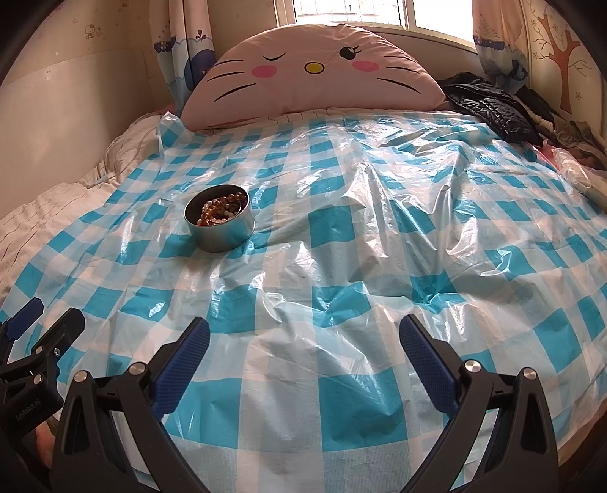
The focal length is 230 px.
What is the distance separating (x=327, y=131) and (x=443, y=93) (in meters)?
0.588

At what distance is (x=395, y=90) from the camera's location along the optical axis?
26.35 inches

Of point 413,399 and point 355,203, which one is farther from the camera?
point 355,203

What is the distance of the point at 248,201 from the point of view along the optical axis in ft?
0.996

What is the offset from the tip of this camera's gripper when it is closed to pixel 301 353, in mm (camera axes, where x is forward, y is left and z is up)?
(35, 3, -38)

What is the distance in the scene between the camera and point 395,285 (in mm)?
222

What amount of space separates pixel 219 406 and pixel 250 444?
0.123 feet

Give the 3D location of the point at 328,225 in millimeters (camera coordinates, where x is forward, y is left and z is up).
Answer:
(289, -30, 36)

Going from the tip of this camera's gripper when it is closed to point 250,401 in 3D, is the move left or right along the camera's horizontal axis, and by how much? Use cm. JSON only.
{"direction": "left", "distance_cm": 4.0}

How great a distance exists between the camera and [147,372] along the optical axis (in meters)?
0.061

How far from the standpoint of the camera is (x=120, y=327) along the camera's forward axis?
181 millimetres

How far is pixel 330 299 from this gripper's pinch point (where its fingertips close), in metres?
0.105

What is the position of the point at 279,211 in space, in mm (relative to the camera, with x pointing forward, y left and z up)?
(343, 38, 64)

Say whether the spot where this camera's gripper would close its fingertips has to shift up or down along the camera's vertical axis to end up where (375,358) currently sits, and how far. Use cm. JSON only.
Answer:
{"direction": "down", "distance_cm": 4.0}

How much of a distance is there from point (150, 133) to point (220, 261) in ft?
2.355

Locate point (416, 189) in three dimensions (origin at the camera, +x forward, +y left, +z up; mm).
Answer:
(324, -174, 102)

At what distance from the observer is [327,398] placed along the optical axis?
0.136 metres

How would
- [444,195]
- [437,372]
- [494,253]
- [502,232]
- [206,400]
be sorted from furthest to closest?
[444,195] → [502,232] → [494,253] → [206,400] → [437,372]

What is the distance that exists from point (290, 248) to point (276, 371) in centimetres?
15.7

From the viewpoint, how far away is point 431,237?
0.249 metres

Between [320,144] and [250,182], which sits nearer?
[250,182]

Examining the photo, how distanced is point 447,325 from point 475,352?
39mm

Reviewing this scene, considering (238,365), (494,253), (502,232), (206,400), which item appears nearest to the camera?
(206,400)

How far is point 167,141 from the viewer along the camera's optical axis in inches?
25.19

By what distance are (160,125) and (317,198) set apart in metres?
0.674

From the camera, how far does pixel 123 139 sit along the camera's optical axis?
2.023 ft
